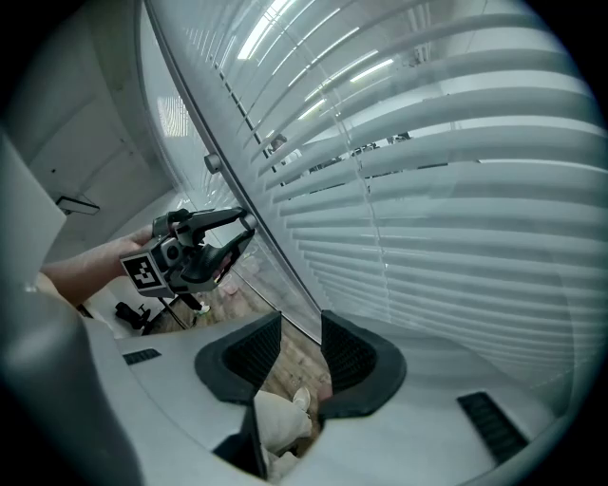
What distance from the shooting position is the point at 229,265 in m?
0.200

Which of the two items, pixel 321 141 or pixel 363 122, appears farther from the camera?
pixel 321 141

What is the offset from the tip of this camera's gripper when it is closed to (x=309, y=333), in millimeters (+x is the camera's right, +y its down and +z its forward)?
(52, 675, 926)

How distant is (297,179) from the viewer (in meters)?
0.155

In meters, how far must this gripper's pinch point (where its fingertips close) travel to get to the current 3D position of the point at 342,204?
0.108

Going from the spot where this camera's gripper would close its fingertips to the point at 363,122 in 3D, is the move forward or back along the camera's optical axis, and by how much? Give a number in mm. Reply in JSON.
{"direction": "back", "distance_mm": 26}

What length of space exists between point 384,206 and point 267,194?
0.153m

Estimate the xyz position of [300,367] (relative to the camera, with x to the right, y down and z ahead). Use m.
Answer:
(-0.021, 0.905, 0.843)

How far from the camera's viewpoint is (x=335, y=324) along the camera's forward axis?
0.080 meters

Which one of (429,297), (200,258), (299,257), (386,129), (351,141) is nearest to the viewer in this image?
(386,129)

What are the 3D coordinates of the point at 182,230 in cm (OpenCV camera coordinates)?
(-18.1, -1.8, 17.9)

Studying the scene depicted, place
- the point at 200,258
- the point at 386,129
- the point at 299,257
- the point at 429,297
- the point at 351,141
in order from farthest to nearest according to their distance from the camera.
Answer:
1. the point at 299,257
2. the point at 200,258
3. the point at 429,297
4. the point at 351,141
5. the point at 386,129

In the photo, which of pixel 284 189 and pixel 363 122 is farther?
pixel 284 189

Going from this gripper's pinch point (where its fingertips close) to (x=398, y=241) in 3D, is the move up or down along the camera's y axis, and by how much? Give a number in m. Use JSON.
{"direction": "up", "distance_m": 0.054}

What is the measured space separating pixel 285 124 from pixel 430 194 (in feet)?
0.465

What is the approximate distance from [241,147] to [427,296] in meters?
0.300

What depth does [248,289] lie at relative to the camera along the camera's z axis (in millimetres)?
2125

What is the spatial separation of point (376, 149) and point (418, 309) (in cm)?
19.6

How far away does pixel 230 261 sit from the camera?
20.1cm

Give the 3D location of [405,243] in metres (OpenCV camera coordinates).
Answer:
(0.095, 0.001, 0.118)

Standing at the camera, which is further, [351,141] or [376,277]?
[376,277]

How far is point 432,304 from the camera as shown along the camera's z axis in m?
0.129

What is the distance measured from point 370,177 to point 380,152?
0.069 feet

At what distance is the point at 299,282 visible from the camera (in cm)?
28.1

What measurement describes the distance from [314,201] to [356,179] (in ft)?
0.187

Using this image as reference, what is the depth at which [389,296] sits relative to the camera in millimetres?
173

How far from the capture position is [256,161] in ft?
0.567
